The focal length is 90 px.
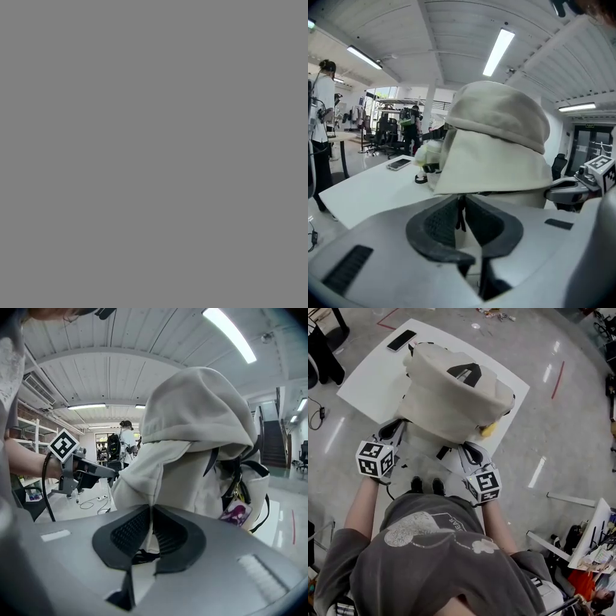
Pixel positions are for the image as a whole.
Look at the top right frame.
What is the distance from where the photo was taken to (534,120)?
0.170 meters

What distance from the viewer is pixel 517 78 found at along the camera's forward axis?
1736mm

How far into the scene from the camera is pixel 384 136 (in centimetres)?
228.7

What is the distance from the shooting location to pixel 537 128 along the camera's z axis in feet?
0.572

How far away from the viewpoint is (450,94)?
378.0 cm

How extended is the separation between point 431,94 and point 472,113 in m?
3.695

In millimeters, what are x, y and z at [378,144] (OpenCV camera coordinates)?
(-2648, -306, 2232)

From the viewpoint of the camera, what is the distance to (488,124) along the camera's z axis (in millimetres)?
169

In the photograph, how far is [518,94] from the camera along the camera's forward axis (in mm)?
155

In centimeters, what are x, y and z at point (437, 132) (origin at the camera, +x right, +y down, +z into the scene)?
(-6.6, -6.0, 23.8)

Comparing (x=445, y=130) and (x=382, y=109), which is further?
(x=382, y=109)

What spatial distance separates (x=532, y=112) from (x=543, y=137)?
73 millimetres

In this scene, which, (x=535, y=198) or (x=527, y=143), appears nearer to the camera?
(x=535, y=198)

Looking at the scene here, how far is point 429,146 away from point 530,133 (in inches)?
10.26

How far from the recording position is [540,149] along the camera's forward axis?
0.187 m

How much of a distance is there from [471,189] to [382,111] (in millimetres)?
4286

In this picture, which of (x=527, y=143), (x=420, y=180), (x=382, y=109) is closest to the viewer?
(x=527, y=143)

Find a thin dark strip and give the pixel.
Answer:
[459, 215]
